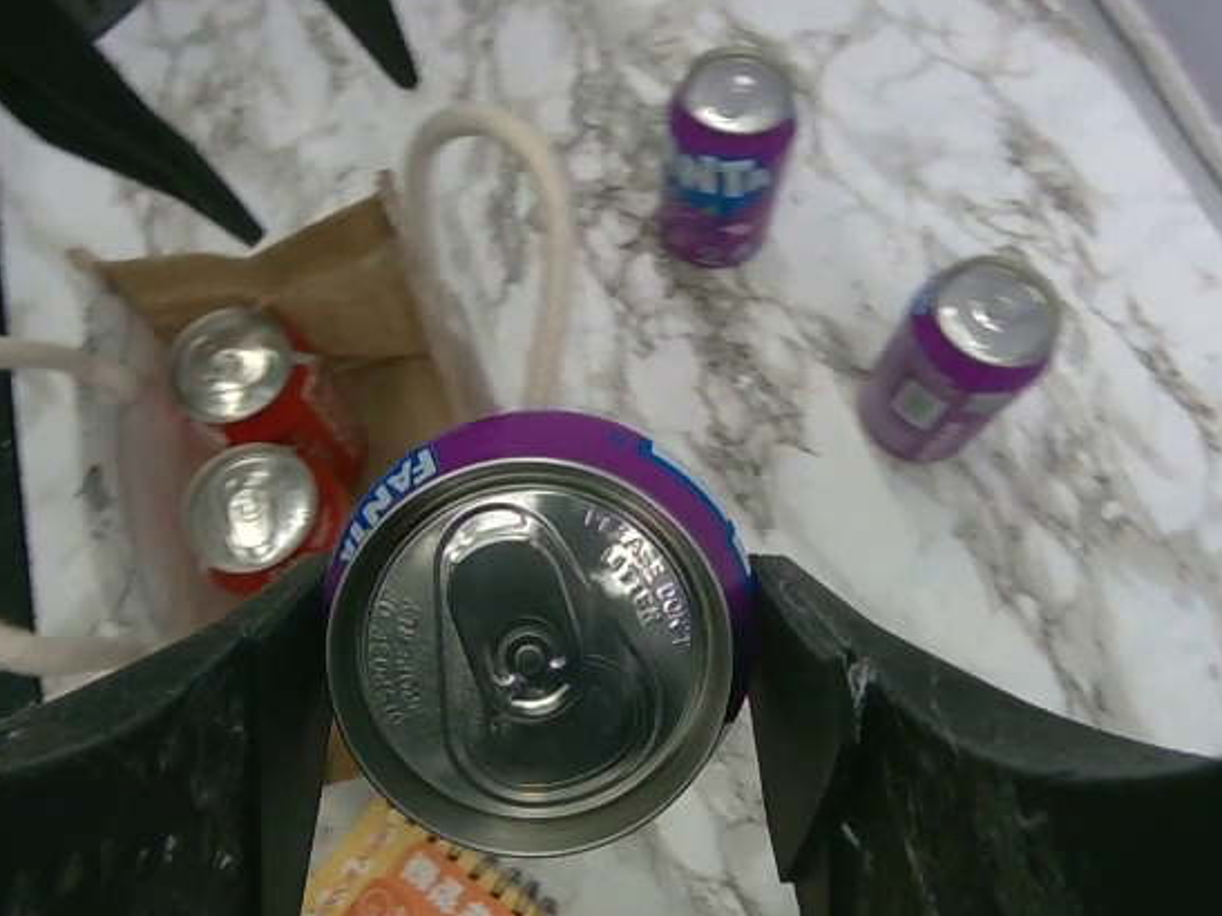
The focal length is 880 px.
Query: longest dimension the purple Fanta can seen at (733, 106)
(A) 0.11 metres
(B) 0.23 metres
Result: A
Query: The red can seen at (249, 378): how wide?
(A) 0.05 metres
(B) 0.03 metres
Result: A
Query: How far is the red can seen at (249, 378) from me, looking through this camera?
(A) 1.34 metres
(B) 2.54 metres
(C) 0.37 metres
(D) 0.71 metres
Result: C
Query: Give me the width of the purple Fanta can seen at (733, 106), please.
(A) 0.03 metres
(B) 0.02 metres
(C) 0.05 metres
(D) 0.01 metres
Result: C
